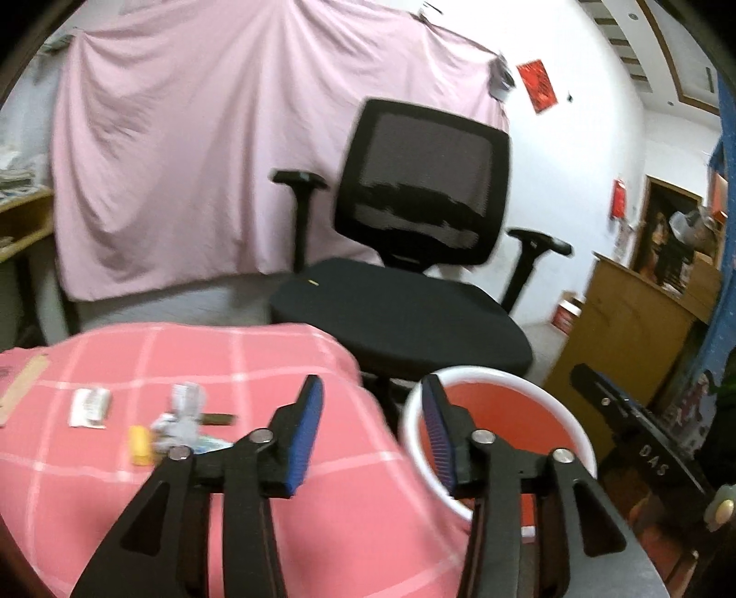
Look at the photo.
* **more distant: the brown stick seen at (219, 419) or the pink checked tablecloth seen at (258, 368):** The pink checked tablecloth
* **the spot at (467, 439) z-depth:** 76 mm
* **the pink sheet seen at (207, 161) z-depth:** 705 mm
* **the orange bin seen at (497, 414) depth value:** 403 mm
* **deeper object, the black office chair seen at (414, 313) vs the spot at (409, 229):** The spot at (409, 229)
